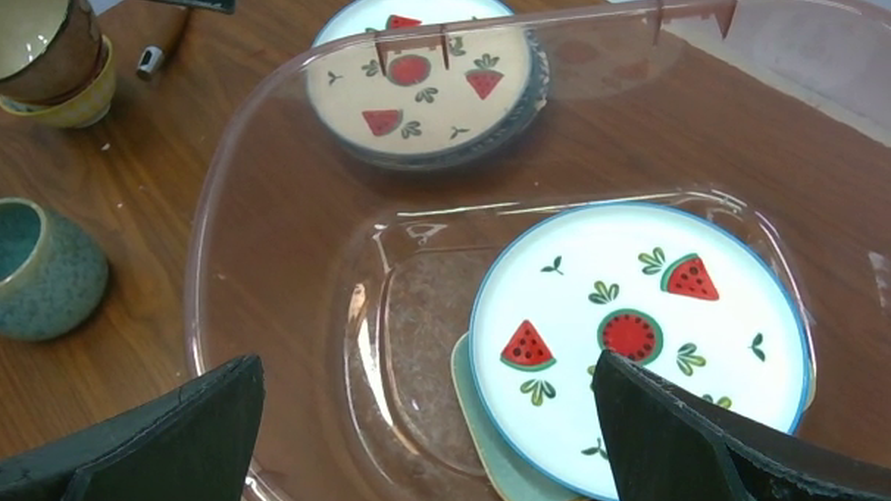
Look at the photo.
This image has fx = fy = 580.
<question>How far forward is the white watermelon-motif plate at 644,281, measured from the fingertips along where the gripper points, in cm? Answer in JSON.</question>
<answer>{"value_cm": 17.8}</answer>
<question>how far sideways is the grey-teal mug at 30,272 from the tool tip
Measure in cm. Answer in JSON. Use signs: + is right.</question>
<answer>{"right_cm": -29.6}</answer>
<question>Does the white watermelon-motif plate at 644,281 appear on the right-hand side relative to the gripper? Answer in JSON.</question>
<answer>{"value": true}</answer>
